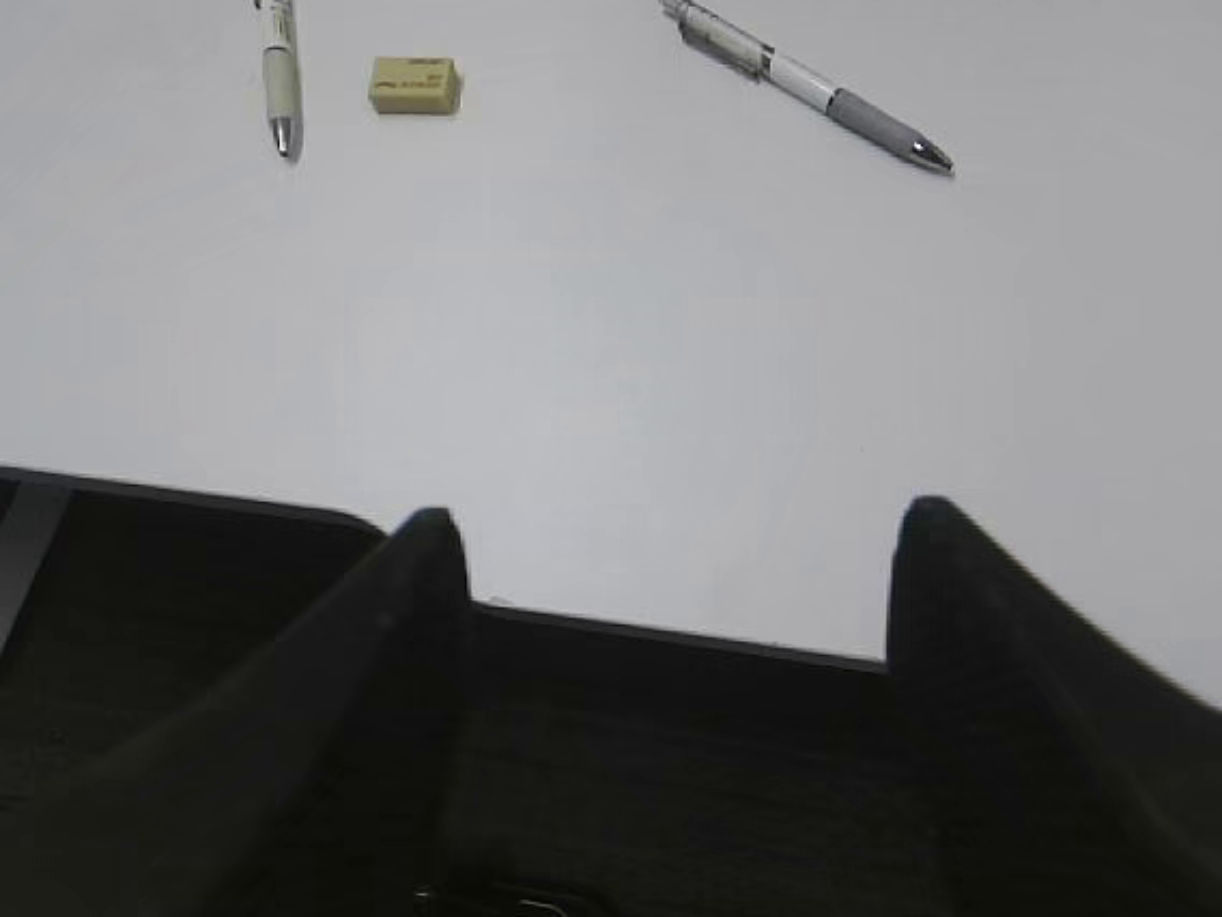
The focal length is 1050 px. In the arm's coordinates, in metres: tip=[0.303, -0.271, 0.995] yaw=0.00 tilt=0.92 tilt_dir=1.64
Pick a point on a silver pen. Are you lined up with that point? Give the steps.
Silver pen: at (704, 29)
Going straight down, the gripper lands at: (768, 887)
Gap right in the picture ≈ -0.003 m
Gap up in the picture ≈ 0.294 m
Picture right, in the arm's axes = (cos(yaw), sin(yaw)) = (cos(0.00), sin(0.00)) = (1.000, 0.000)
Picture up, in the arm's axes = (-sin(yaw), cos(yaw)) = (0.000, 1.000)
Move = gap right × picture right + gap up × picture up = -0.003 × (1.000, 0.000) + 0.294 × (0.000, 1.000) = (-0.003, 0.294) m
Goal = tip + move = (0.303, -0.271) + (-0.003, 0.294) = (0.300, 0.023) m
Length of the move = √((-0.003)² + 0.294²) = 0.294 m
Lined up (within 0.02 m)? 0.294 ≥ 0.02, so no
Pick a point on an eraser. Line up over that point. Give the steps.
Eraser: at (409, 87)
Going straight down, the gripper lands at: (768, 887)
Gap right in the picture ≈ -0.123 m
Gap up in the picture ≈ 0.268 m
Picture right, in the arm's axes = (cos(yaw), sin(yaw)) = (cos(0.00), sin(0.00)) = (1.000, 0.000)
Picture up, in the arm's axes = (-sin(yaw), cos(yaw)) = (0.000, 1.000)
Move = gap right × picture right + gap up × picture up = -0.123 × (1.000, 0.000) + 0.268 × (0.000, 1.000) = (-0.123, 0.268) m
Goal = tip + move = (0.303, -0.271) + (-0.123, 0.268) = (0.180, -0.003) m
Length of the move = √((-0.123)² + 0.268²) = 0.295 m
Lined up before moving (within 0.02 m)? 0.295 ≥ 0.02, so no
